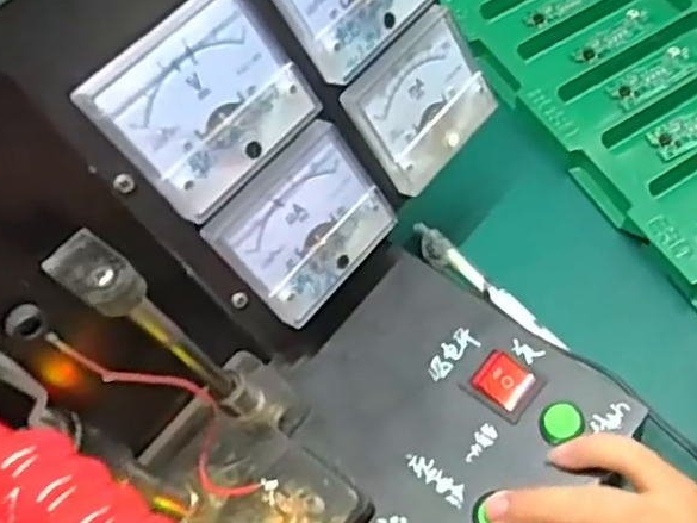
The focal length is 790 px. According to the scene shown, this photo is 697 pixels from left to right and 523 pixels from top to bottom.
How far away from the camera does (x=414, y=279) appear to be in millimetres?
366

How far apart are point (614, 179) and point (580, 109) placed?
0.191 ft

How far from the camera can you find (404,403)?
0.34m

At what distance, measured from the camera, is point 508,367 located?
12.91 inches

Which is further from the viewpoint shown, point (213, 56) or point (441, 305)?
point (441, 305)

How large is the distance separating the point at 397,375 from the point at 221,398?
7.6cm

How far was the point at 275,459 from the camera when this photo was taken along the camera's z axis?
12.60 inches

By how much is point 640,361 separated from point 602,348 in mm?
21

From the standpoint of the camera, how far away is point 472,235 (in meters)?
0.43

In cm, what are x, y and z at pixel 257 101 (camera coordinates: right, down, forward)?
(-3.0, -5.8, 30.0)

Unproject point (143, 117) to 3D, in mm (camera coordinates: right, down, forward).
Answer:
(-64, -48, 284)

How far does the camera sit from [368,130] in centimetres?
33.5

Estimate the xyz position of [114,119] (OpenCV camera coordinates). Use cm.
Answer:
(-7.1, -4.5, 27.8)

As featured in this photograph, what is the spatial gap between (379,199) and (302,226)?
35mm

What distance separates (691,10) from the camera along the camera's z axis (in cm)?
45.2

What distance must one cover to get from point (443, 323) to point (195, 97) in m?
0.14

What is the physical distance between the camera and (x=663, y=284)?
0.39 meters

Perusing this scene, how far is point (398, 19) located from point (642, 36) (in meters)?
0.21

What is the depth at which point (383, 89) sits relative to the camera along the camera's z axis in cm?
33.8
